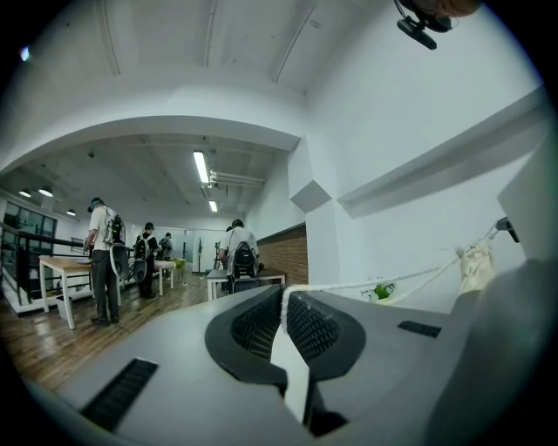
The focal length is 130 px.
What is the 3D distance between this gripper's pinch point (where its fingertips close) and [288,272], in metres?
2.212

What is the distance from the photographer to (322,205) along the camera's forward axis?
1.114m

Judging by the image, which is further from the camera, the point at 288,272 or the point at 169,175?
the point at 169,175

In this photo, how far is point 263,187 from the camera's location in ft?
11.682

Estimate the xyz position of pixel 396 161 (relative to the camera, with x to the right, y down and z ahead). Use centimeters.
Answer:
(62.6, -31.0, 53.1)

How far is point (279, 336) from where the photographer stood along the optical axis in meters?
0.448

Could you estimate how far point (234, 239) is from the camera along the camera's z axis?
1.701 m

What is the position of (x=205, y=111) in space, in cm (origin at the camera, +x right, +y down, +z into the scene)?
(-64.4, -95.0, 87.8)

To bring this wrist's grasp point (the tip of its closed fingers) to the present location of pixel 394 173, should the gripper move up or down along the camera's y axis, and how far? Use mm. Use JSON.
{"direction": "up", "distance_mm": 317}

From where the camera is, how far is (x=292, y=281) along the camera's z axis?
6.438 ft

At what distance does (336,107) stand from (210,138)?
250.3 centimetres

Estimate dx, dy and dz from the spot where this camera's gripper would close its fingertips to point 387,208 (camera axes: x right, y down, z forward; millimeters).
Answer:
(715, -126, 621)

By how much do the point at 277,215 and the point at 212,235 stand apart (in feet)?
14.876

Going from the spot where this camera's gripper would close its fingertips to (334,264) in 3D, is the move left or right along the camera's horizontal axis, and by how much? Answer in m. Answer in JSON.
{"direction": "right", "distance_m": 0.408}

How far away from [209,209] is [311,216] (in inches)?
224.73

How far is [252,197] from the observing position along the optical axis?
16.635 feet

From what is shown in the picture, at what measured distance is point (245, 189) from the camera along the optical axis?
177.77 inches

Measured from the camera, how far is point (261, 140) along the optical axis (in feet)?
3.968

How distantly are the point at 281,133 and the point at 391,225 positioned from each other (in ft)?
3.907

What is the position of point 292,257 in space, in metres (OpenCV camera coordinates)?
(0.220, 0.604, 2.046)

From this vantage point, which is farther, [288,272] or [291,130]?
[288,272]

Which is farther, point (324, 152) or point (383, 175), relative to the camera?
point (324, 152)

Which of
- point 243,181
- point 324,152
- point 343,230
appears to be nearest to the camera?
point 343,230

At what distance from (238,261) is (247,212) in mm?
4817

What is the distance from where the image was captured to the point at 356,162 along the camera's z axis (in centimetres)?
79.8

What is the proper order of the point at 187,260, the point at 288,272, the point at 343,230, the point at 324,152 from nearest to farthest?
the point at 343,230 → the point at 324,152 → the point at 288,272 → the point at 187,260

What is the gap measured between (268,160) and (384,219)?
2.878 metres
